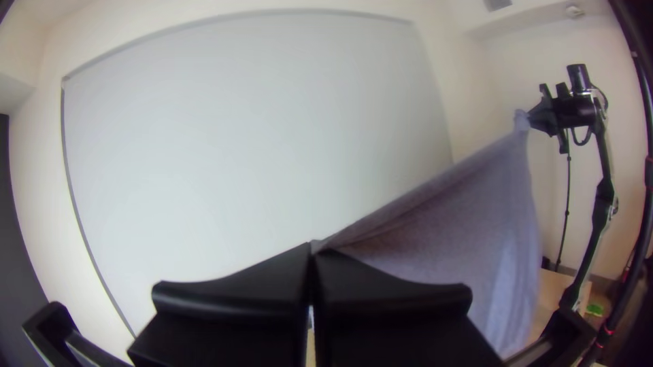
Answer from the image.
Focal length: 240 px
(1) The spot at (215,213) is how far from the camera? Tell me briefly.
Solution: From the lens, the spot at (215,213) is about 797 mm away.
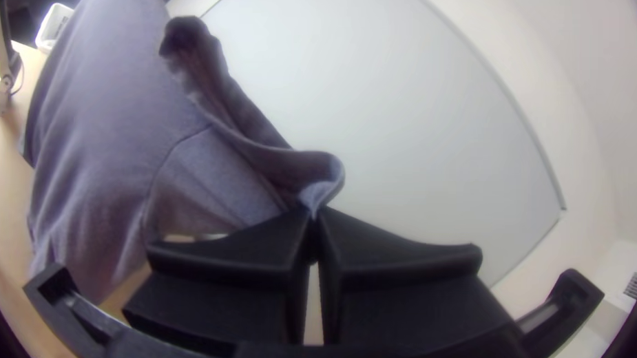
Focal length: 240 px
(2) The spot at (436,55) is how far from the camera? Tell me briefly.
Solution: From the lens, the spot at (436,55) is about 696 mm away.
